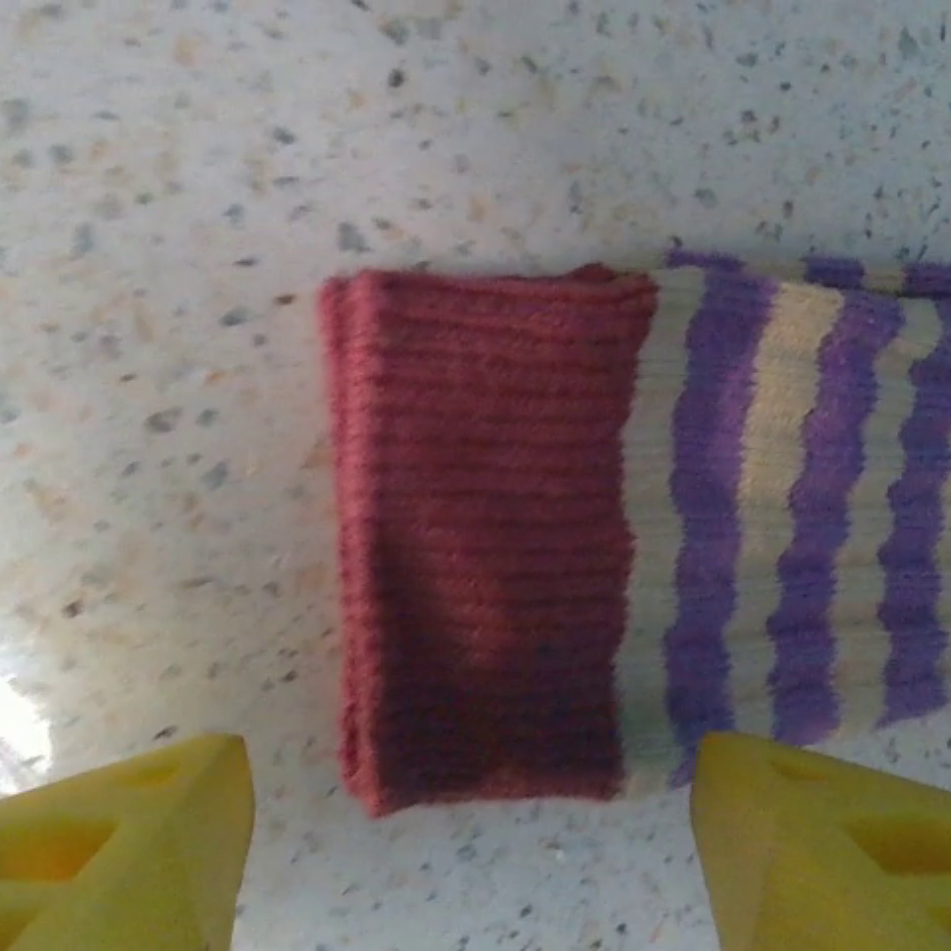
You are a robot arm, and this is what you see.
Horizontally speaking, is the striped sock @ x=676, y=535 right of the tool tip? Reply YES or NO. YES.
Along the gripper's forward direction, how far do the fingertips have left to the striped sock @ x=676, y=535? 3.0 cm in the pointing direction.
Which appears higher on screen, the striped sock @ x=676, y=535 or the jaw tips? In the 2D image, the striped sock @ x=676, y=535 appears higher than the jaw tips.
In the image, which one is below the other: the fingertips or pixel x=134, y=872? In the image, pixel x=134, y=872 is below the fingertips.
